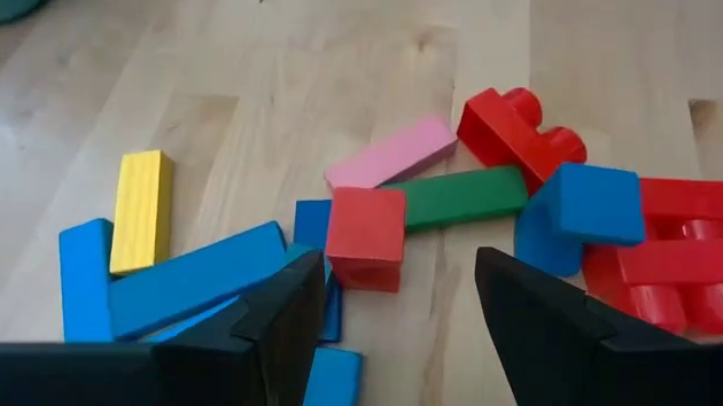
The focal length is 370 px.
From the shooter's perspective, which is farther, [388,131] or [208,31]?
[208,31]

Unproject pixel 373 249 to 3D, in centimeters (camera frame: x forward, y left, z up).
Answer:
(13.9, -0.4, -1.7)

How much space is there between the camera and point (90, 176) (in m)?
0.23

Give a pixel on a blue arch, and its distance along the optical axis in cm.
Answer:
(581, 215), 13.9 cm

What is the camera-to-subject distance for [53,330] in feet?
0.64

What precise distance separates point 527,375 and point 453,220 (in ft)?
0.39

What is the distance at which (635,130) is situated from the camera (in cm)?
22.0

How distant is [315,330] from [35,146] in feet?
0.87

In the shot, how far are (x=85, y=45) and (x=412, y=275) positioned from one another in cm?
29.6

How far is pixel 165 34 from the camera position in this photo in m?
0.28

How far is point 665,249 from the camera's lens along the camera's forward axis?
158mm

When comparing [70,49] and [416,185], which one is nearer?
[416,185]

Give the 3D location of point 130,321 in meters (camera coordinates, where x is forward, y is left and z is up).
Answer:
(0.179, 0.113, -0.058)

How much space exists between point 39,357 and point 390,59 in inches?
9.94

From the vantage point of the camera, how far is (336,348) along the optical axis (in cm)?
18.1

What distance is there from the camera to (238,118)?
24.3cm

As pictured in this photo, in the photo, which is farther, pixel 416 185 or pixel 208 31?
pixel 208 31

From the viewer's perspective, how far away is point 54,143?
244 millimetres
